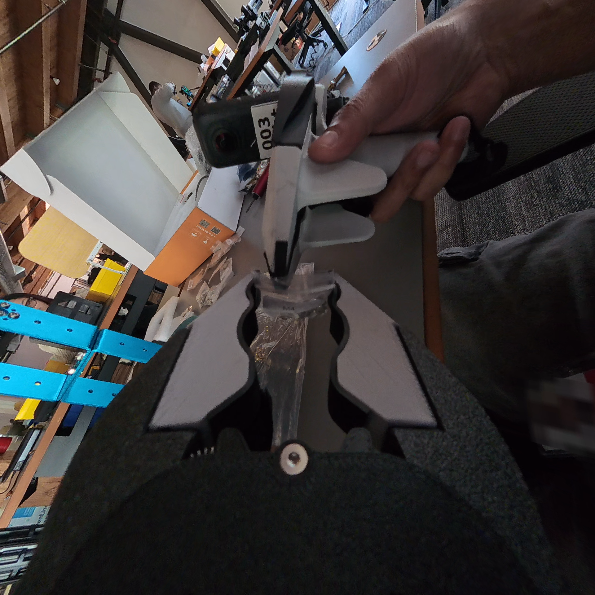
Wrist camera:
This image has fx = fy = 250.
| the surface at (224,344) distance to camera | 8.5 cm |
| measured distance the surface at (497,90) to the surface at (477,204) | 100.0 cm |
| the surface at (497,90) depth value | 16.2 cm |
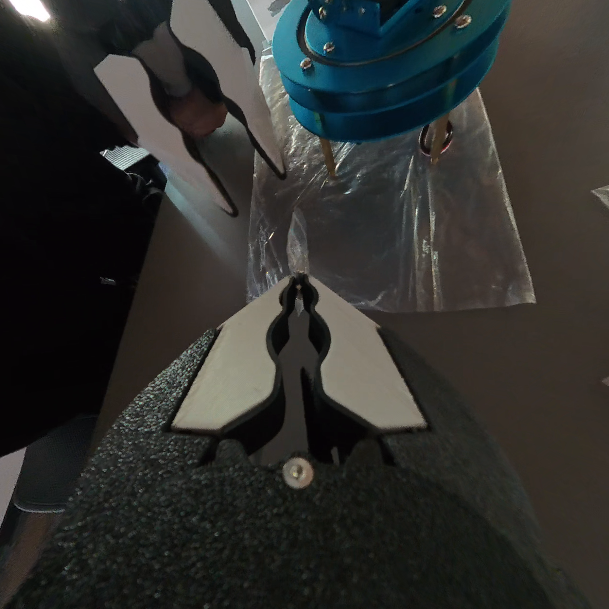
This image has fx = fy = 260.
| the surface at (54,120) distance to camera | 25.5 cm |
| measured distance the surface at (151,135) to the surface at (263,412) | 16.3 cm |
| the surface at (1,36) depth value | 22.0 cm |
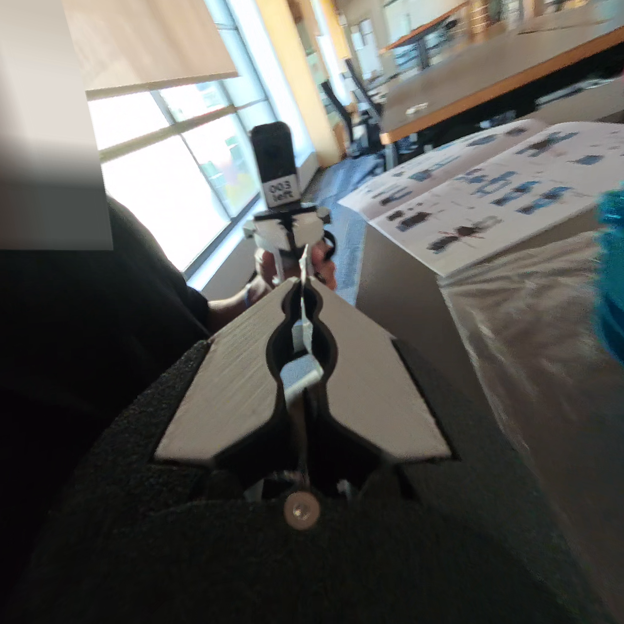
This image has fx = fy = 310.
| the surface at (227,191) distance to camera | 303.6 cm |
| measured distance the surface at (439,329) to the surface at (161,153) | 265.8 cm |
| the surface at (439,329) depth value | 25.4 cm |
